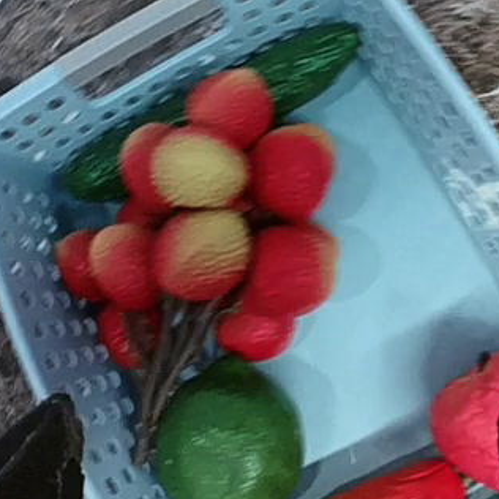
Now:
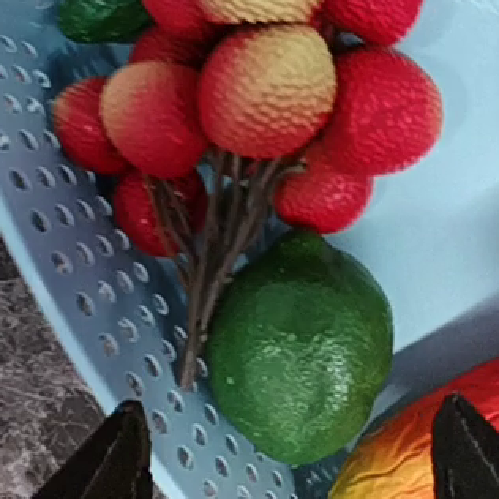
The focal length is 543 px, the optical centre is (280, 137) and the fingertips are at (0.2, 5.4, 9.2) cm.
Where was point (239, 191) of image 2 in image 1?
[186, 324]
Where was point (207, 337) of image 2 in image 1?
[156, 428]
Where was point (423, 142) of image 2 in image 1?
[318, 295]
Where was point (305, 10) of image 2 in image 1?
[226, 199]
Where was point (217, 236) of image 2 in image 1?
[168, 355]
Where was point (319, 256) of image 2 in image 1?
[241, 375]
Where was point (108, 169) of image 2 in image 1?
[92, 299]
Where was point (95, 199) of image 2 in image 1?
[84, 320]
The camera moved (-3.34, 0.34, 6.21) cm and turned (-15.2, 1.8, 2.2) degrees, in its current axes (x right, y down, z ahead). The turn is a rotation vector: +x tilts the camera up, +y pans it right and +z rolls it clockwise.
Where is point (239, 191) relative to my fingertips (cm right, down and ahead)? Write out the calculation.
In image 1: (186, 324)
Lens distortion: too large to triangulate
Estimated depth ≈ 17.3 cm
Right of the camera = (x − centre x) × depth ÷ focal length = (239 − 280) × 17.3 ÷ 543 = -1.3 cm
Down from the camera = (y − centre y) × depth ÷ focal length = (191 − 137) × 17.3 ÷ 543 = 1.7 cm
From the fingertips = (right, down, depth) − fingertips = (-1.3, 1.7, 17.3) − (0.2, 5.4, 9.2) = (-1.5, -3.7, 8.1) cm
If I closed now, would that point be between the fingertips? no
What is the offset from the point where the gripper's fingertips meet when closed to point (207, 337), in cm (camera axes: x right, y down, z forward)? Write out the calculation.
In image 1: (156, 428)
Lens distortion: too large to triangulate
Estimated depth ≈ 17.4 cm
Right of the camera ≈ -2.4 cm
Down from the camera ≈ 6.7 cm
From the fingertips = (right, down, depth) − fingertips = (-2.4, 6.7, 17.4) − (0.2, 5.4, 9.2) = (-2.6, 1.3, 8.2) cm
If I closed now, would that point be between the fingertips? no
